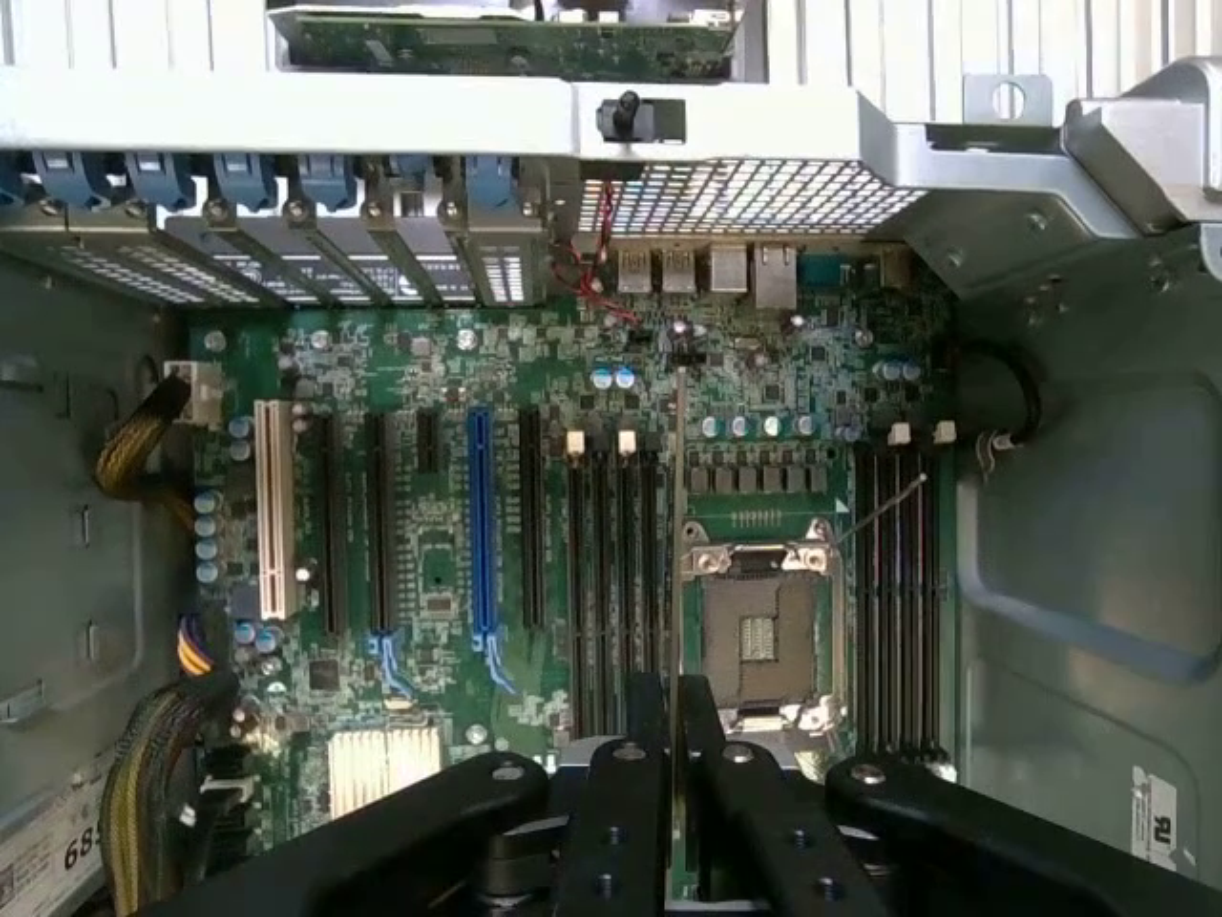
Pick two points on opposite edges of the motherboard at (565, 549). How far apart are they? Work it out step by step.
True size ≈ 27.6 cm
Endpoints: (198, 584), (867, 521)
Size in pixels = sqrt((867 - 198)^2 + (584 - 521)^2) = 672 px
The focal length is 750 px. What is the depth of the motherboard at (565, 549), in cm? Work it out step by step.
Depth = focal length * true size / size in pixels = 750 * 27.6 / 672 = 30.8 cm
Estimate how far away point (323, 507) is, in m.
0.301
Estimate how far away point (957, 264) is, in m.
0.258
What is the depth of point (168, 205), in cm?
18.7
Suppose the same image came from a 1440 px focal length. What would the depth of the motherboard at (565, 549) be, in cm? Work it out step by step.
Depth = focal length * true size / size in pixels = 1440 * 27.6 / 672 = 59.1 cm
